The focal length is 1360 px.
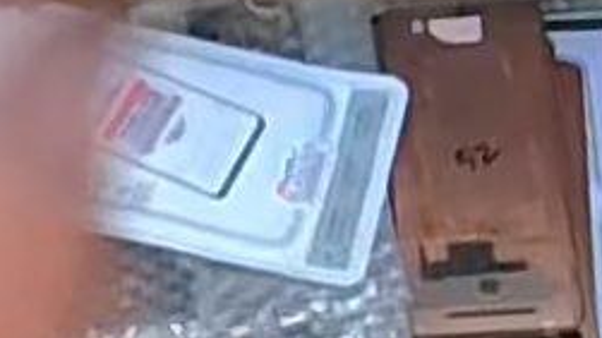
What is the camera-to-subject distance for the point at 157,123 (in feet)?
1.728

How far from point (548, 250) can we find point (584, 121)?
6.9 centimetres

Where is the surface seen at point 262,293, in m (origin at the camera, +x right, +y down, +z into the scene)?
(-0.014, 0.046, 0.497)

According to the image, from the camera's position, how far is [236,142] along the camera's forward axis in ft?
1.725

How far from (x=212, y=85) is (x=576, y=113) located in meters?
0.155

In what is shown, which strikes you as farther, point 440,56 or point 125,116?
point 440,56

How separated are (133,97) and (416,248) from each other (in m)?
0.127

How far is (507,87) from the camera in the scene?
571 mm

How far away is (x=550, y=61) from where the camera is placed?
583 mm

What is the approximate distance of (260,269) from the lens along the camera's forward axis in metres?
0.499

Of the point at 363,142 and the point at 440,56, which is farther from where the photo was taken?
the point at 440,56

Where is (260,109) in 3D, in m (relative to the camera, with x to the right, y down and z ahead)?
(-0.016, -0.024, 0.535)

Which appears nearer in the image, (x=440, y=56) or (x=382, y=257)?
(x=382, y=257)

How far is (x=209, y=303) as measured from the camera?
498mm

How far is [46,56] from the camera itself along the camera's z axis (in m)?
0.538

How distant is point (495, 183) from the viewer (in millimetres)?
549

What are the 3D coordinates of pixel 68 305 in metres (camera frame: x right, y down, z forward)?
(-0.084, 0.050, 0.490)

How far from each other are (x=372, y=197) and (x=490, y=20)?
117mm

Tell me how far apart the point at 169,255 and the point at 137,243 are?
1.3cm

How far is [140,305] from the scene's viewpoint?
0.494 meters
